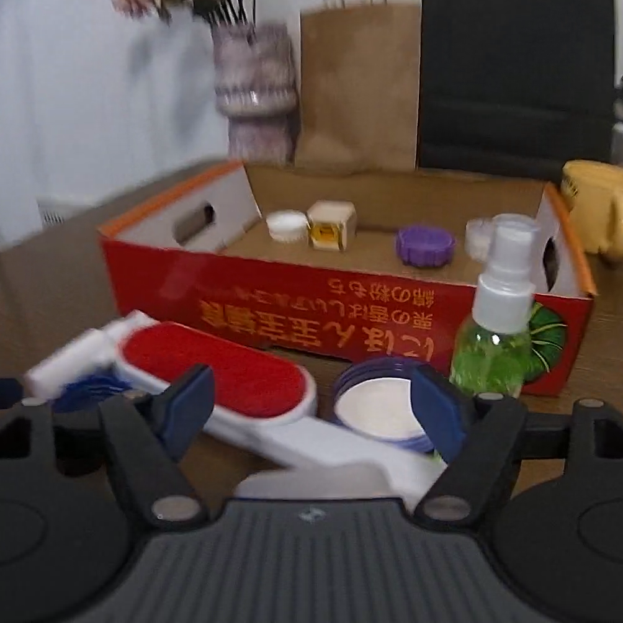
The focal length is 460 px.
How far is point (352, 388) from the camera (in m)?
0.258
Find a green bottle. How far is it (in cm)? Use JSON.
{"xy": [493, 352], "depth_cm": 16.8}
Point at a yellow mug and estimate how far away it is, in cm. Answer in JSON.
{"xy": [600, 193], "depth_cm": 39.1}
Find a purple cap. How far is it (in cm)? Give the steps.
Position in the image: (421, 246)
Edge pixels: (395, 246), (454, 246)
Apparent size = 454 - 395 = 59 px
Actual size ~ 5.3 cm
Depth = focal length * actual size / apparent size = 460 * 5.3 / 59 = 41.3 cm
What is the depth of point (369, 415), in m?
0.237
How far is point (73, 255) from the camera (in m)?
0.470
